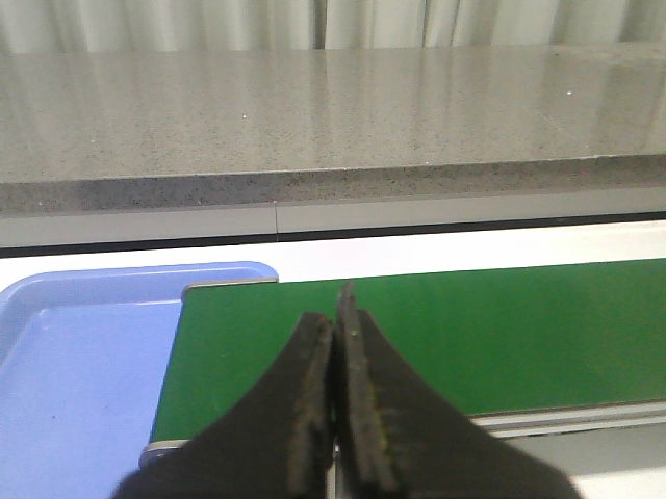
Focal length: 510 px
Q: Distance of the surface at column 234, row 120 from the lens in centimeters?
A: 71.4 centimeters.
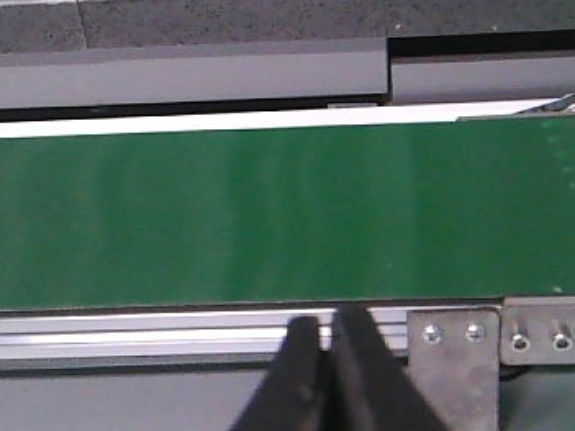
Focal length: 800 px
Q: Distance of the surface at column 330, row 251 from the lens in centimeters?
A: 32.9 centimeters.
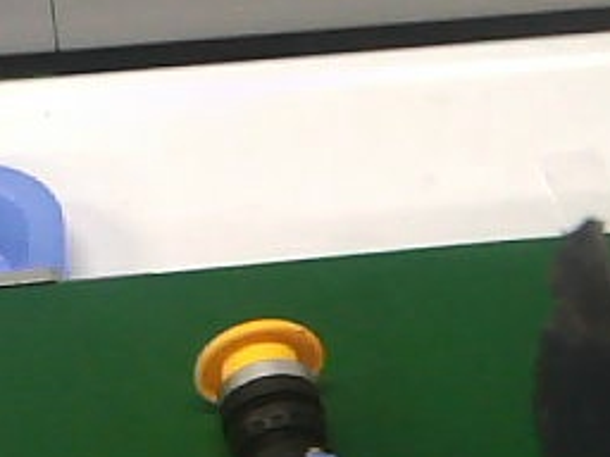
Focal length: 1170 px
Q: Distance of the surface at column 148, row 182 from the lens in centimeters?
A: 50.6 centimeters.
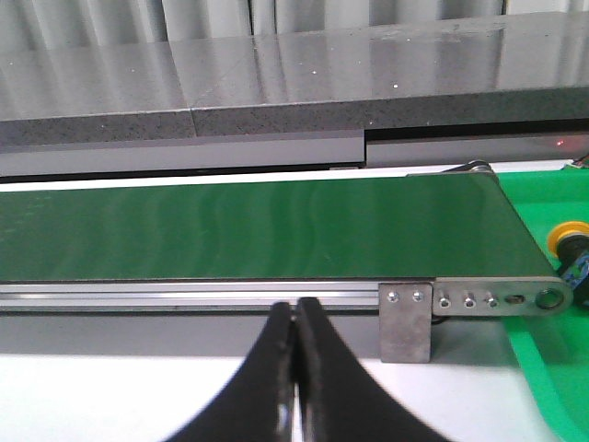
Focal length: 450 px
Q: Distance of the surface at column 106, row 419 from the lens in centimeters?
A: 30.0 centimeters.
